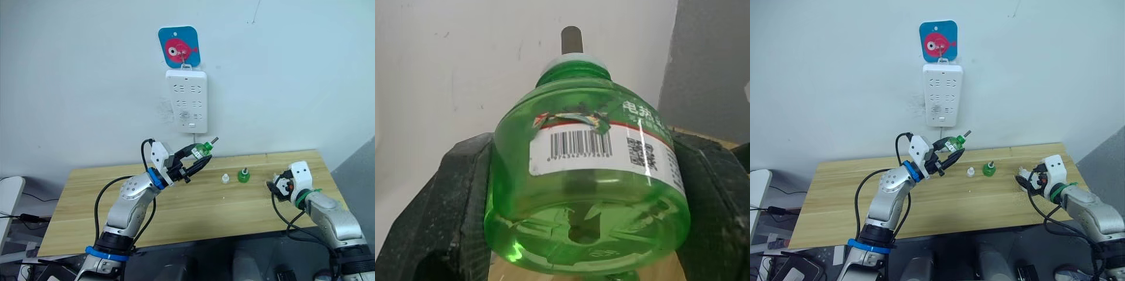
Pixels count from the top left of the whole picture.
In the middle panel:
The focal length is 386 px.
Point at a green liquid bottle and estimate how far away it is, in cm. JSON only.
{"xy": [590, 176], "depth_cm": 6.4}
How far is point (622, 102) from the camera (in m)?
0.077
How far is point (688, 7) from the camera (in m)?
0.704
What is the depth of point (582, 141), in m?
0.068
